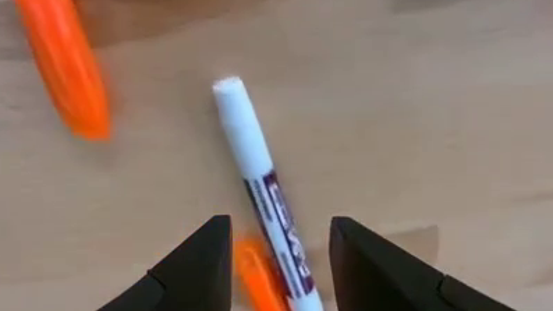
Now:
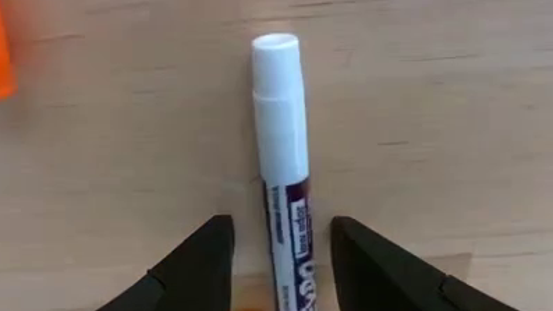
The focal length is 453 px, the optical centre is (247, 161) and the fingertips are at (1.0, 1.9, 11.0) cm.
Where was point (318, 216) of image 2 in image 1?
[306, 203]
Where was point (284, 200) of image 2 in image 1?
[264, 188]
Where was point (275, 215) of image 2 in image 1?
[261, 201]
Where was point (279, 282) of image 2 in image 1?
[277, 252]
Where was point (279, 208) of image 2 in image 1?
[262, 196]
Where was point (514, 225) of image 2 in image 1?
[463, 201]
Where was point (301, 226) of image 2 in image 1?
[280, 202]
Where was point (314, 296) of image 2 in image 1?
[304, 257]
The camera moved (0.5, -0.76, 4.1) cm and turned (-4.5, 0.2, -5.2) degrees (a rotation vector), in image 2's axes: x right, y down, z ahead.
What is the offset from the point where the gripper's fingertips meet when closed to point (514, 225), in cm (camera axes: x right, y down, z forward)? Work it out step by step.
Match in image 1: (463, 201)
Lens distortion: small
With the camera's turn undone = (463, 201) rotated by (4.5, -0.2, 5.2) degrees = (457, 185)
Parallax in x = 457 - 514 = -57 px
Pixels from centre = 457 - 247 = 210 px
Depth = (focal length * move right - pixels from centre * move ahead) / parallax = (453 * 0.5 - 210 * 4.1) / (-57) = (226.5 - 861) / (-57) = -634.5 / (-57) = 11.1 cm
Right of the camera = (x - centre x) * depth / focal length = (514 - 247) * 11.1 / 453 = 6.5 cm
Down from the camera = (y - centre y) * depth / focal length = (225 - 161) * 11.1 / 453 = 1.6 cm
Offset = (right, down, depth) - fingertips = (6.5, 1.6, 11.1) - (1.0, 1.9, 11.0) = (5.5, -0.3, 0.1) cm
If I closed now, would that point be between the fingertips? no
